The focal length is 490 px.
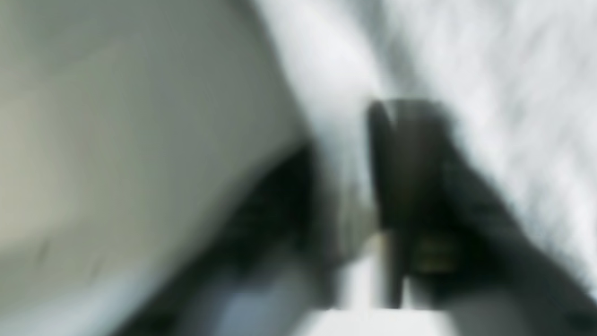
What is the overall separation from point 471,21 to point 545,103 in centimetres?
3.4

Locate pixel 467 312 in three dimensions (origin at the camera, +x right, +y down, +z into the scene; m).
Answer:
(0.030, 0.025, 0.082)

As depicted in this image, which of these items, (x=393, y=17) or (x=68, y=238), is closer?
(x=68, y=238)

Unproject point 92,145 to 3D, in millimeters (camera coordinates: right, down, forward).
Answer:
(-37, -4, 97)

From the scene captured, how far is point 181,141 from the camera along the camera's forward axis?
3.98 inches

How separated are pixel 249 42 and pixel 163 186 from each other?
35 millimetres

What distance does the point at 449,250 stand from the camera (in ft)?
0.292

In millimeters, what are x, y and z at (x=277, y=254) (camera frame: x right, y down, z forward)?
(-3, 15, 83)

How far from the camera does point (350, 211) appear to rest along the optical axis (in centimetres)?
10.3

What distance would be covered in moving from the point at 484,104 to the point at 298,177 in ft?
0.213

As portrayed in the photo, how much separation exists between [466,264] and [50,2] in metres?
0.088

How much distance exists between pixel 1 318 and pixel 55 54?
0.047 metres

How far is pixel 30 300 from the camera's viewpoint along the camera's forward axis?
0.309ft

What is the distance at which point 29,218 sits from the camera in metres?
0.095

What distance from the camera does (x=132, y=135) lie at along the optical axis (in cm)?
9.9

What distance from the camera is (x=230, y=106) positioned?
0.341 feet

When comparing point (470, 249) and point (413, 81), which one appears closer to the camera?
point (470, 249)

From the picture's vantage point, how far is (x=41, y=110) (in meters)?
0.095

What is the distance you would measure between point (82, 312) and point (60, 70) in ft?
0.144

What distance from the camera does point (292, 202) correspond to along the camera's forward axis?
89mm
